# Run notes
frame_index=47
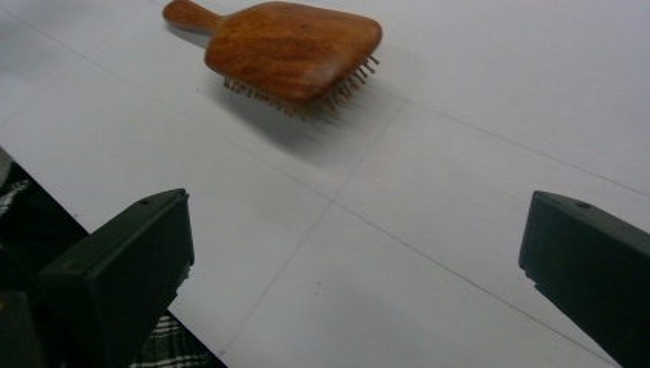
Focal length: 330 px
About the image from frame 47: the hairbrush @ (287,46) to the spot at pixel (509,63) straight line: 15.9 cm
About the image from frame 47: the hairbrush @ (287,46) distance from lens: 20.8 cm
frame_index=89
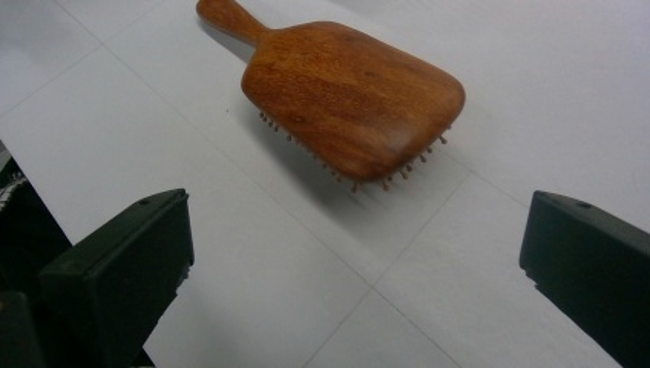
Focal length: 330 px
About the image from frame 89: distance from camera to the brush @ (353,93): 17.2 cm
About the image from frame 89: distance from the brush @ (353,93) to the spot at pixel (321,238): 8.5 cm
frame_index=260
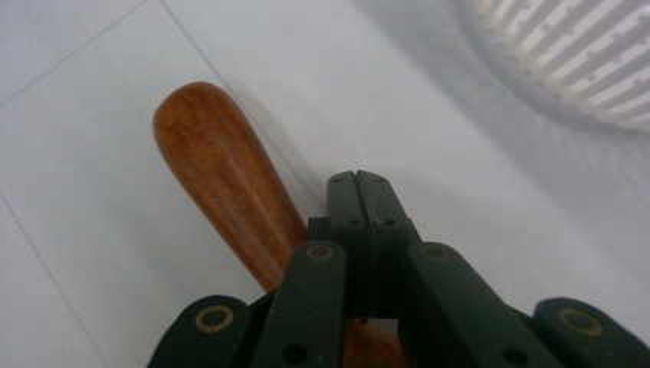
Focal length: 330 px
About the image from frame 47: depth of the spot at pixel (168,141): 25.9 cm
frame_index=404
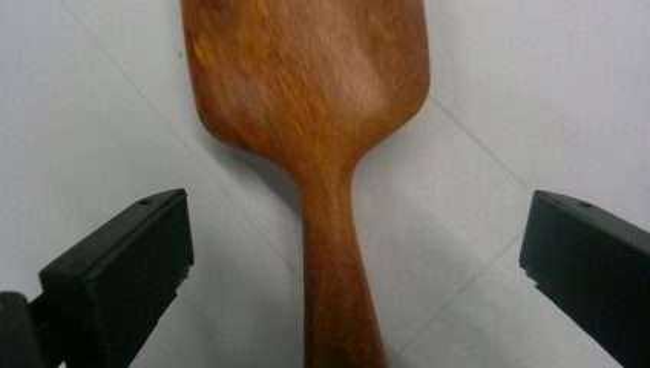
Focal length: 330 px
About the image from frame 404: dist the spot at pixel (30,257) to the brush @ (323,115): 13.8 cm
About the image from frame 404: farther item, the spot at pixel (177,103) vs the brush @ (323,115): the spot at pixel (177,103)
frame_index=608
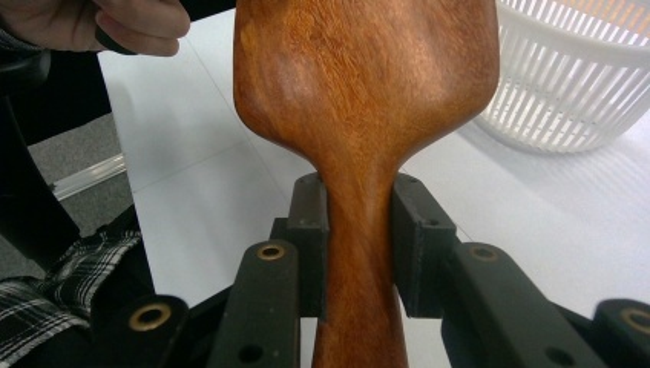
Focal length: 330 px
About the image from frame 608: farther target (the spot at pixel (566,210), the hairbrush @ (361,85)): the spot at pixel (566,210)
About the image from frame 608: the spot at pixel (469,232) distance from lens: 22.8 cm
